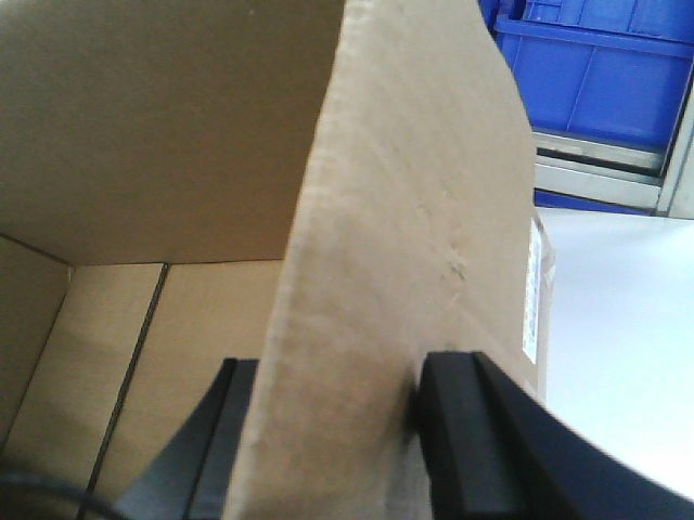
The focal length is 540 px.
**Question:** Work out how far point [645, 481] is from the camera's viewpoint.
**Answer:** 2.6 inches.

**Question:** Report the depth value at point [448, 90].
**Answer:** 5.2 inches.

**Question:** Q: distance between point [448, 90] and point [581, 80]?
**Answer:** 29.6 inches.

